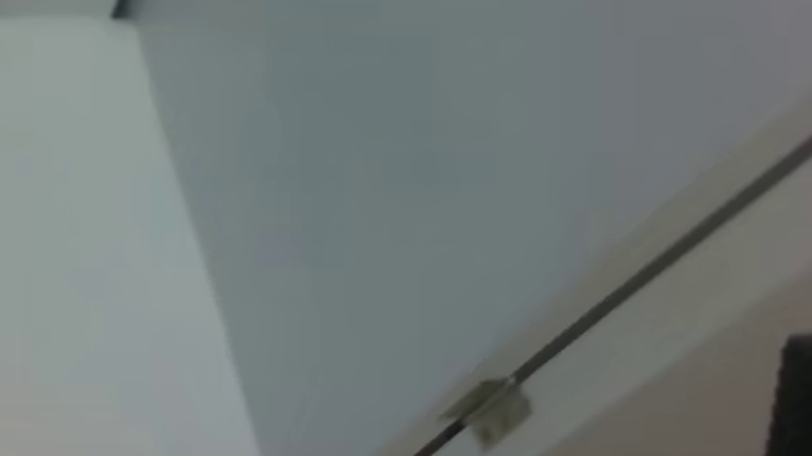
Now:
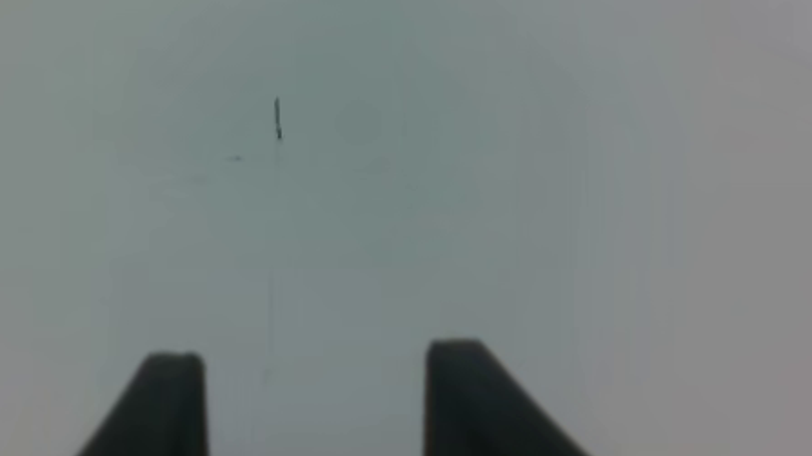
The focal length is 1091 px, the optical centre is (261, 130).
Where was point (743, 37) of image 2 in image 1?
[129, 423]
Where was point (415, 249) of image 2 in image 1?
out of view
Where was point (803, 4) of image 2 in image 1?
[178, 380]
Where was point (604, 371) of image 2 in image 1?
out of view
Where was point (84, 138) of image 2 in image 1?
out of view
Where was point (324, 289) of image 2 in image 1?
out of view
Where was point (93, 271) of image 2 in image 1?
out of view
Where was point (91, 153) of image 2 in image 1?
out of view
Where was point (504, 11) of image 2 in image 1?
out of view
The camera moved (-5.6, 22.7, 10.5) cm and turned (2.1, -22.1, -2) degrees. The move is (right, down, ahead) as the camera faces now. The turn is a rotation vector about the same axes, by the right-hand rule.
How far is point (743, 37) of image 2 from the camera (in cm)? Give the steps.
Match in image 1: (129, 423)
Lens distortion: small
Corrected for the turn = (129, 423) rotated by (-2.1, 22.1, 2) degrees = (547, 478)
Parallax in y = 478 − 37 = 441 px
Pixels from centre = 478 − 130 = 348 px
Depth = (focal length × move down − pixels from centre × move ahead) ÷ parallax = (1091 × 22.7 − 348 × 10.5) ÷ 441 = (24765.7 − 3654) ÷ 441 = 21111.7 ÷ 441 = 47.9 cm
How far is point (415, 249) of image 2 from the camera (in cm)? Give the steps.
Match in image 1: out of view, so can't triangulate
Depth ≈ 40.4 cm
